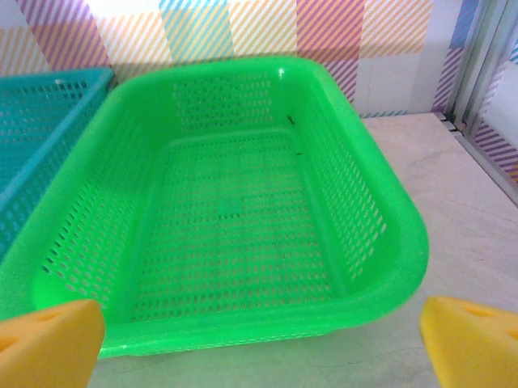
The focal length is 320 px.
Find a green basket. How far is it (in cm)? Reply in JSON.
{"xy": [389, 210], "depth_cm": 20.9}
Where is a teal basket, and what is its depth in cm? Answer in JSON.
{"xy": [31, 89], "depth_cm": 44.4}
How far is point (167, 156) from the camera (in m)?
0.438
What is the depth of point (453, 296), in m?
0.259
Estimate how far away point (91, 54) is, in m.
0.435
